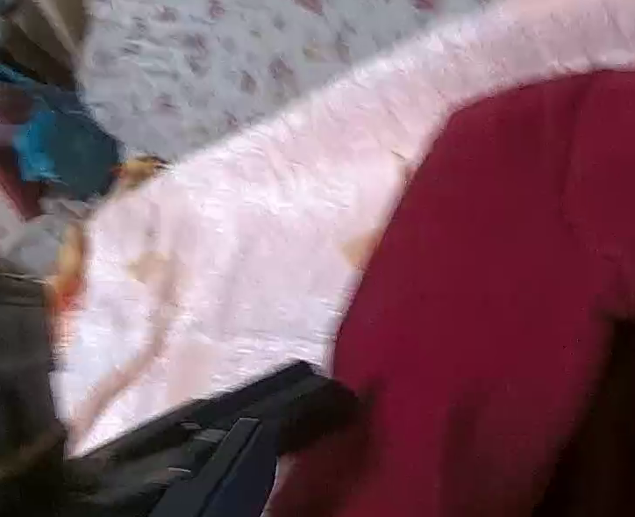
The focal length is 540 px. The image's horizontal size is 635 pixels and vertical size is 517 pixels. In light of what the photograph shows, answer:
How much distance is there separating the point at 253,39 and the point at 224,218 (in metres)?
0.20

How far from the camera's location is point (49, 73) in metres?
1.24

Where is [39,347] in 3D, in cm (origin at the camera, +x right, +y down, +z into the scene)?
(-11.9, 3.4, 20.4)

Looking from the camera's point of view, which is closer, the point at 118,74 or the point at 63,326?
the point at 63,326

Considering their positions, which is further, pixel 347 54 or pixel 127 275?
pixel 127 275

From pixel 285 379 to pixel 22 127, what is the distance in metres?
1.03

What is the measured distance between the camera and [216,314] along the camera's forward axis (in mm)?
497

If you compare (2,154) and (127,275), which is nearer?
(127,275)

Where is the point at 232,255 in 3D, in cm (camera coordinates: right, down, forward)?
(-8.8, -0.3, 55.3)

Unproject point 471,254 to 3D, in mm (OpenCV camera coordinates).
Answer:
(60, -2, 207)

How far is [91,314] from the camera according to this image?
65.7 centimetres

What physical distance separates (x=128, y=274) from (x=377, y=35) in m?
0.42

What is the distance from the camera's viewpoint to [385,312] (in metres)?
0.23

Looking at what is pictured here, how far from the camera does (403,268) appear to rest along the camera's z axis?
0.23 metres

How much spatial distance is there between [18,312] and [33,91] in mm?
1096

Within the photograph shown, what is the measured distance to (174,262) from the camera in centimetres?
62.6

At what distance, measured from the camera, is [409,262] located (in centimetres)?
23.3

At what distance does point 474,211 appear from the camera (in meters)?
0.22

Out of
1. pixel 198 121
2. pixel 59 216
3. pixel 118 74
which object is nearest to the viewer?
pixel 198 121

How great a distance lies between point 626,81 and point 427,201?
0.350ft

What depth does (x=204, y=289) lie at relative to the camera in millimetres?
583

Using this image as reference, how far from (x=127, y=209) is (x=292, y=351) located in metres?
0.42

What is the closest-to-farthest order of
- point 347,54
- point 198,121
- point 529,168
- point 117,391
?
point 529,168
point 347,54
point 117,391
point 198,121
